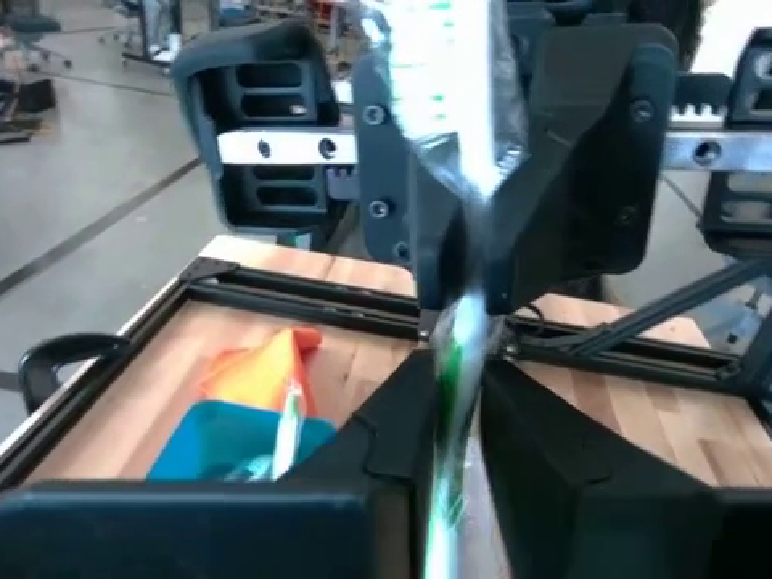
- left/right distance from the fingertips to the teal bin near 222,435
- left by 0.170 m
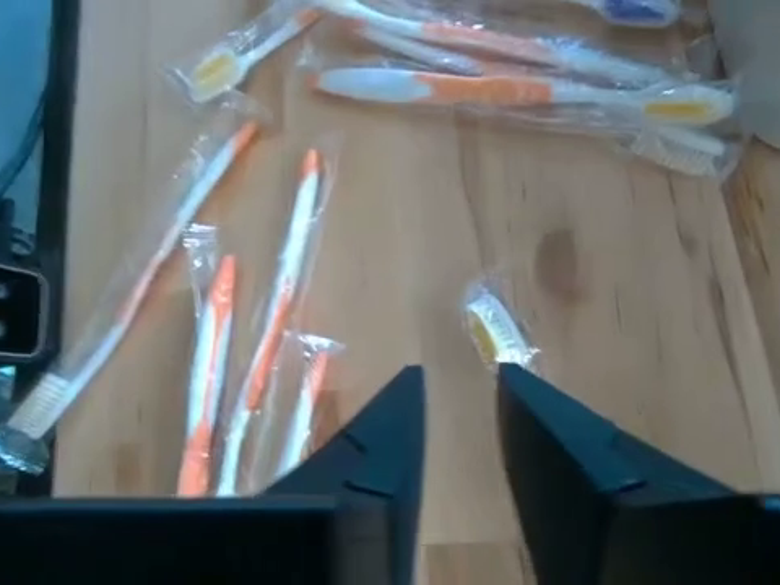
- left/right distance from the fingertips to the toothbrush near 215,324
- left by 0.102 m
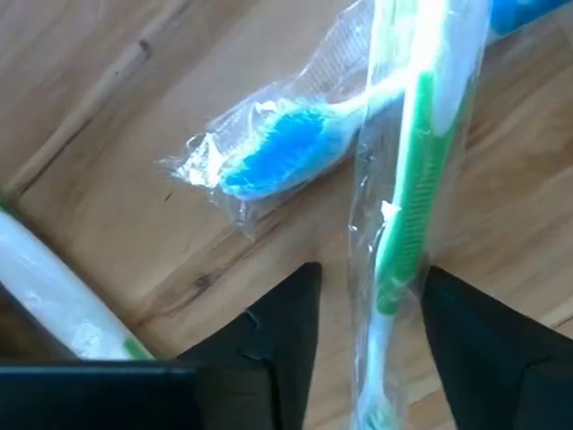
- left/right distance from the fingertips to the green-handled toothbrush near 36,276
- left by 0.083 m
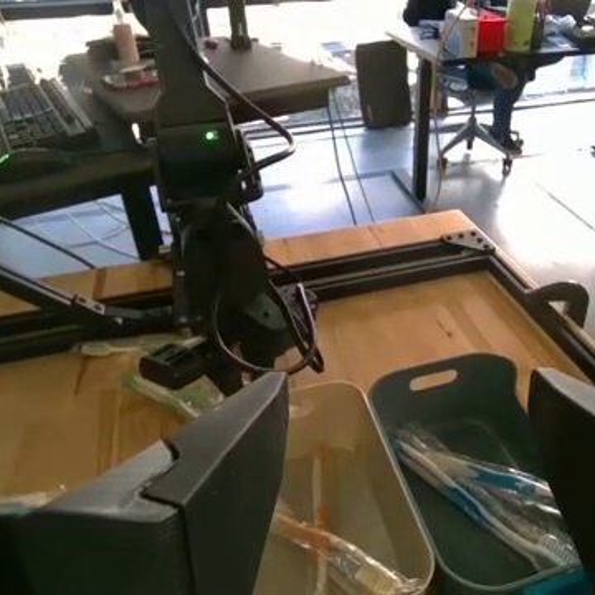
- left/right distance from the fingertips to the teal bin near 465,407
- right by 0.083 m
